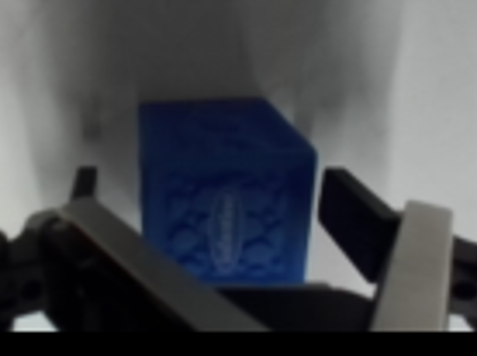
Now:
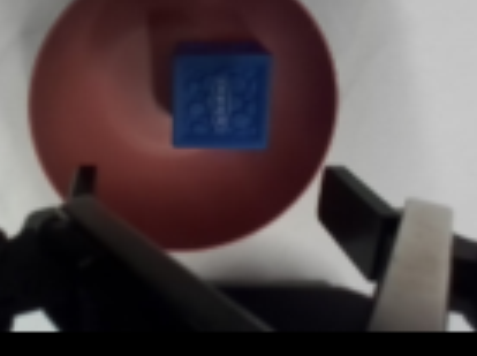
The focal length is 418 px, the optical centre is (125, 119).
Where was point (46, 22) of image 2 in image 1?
out of view
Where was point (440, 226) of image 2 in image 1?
on the gripper
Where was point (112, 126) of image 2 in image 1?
out of view
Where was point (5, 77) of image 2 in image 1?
out of view
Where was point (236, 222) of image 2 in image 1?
out of view
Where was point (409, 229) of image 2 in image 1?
on the gripper
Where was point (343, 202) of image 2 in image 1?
on the gripper
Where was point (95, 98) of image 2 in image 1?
out of view
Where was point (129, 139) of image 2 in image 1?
out of view
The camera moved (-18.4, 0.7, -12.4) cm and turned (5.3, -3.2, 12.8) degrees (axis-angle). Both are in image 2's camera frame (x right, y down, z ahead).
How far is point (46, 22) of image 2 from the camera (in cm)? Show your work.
In image 1: out of view, so can't triangulate
Depth ≈ 27.6 cm
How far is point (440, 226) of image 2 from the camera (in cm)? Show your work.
In image 1: it moves with the camera, so can't triangulate
Depth ≈ 10.1 cm
